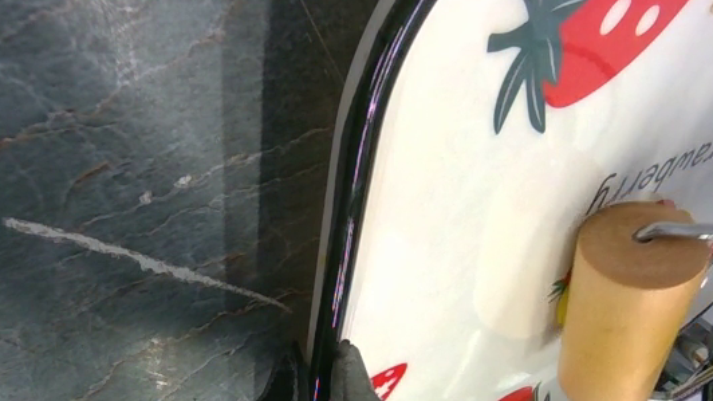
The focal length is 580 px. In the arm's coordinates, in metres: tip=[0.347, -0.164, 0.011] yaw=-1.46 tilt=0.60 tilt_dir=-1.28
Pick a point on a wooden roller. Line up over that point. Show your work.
Wooden roller: pixel (634, 283)
Spot straight below the gripper: (310, 340)
Error right in the image ≈ 0.108 m
Error up in the image ≈ -0.015 m, ignoring height (the point only appears above the landing spot because of the viewpoint)
Image right, in the arm's axes = (cos(yaw), sin(yaw)) = (cos(-1.46), sin(-1.46)) = (0.111, -0.994)
Image up, in the arm's axes = (-sin(yaw), cos(yaw)) = (0.994, 0.111)
Move = error right * image right + error up * image up = 0.108 * (0.111, -0.994) + (-0.015) * (0.994, 0.111) = (-0.003, -0.109) m
Target = tip + move = (0.347, -0.164) + (-0.003, -0.109) = (0.344, -0.273) m
Distance to move = sqrt((-0.003)^2 + (-0.109)^2) = 0.109 m
Lined up already (within 0.02 m)? 0.109 >= 0.02, so no
